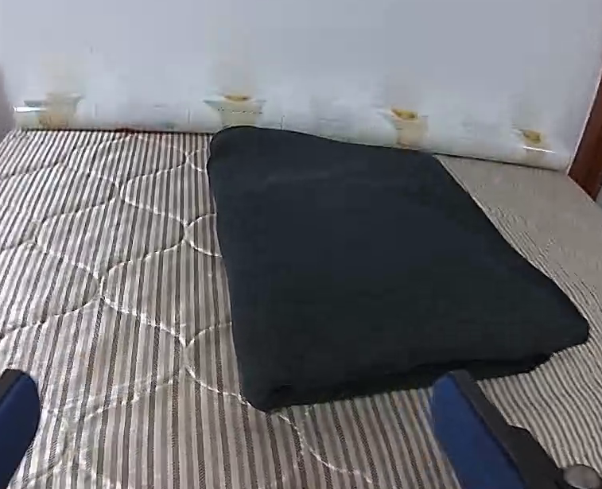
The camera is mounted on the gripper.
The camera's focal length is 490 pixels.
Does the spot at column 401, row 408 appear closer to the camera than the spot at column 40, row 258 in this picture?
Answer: Yes.
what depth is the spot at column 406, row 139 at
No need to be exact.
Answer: I'd say 69 cm.
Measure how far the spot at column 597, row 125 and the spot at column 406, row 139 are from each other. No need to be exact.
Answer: Estimated: 43 cm.
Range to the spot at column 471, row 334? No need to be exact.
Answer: I'd say 33 cm.
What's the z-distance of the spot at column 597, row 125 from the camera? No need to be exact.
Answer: That's 78 cm.
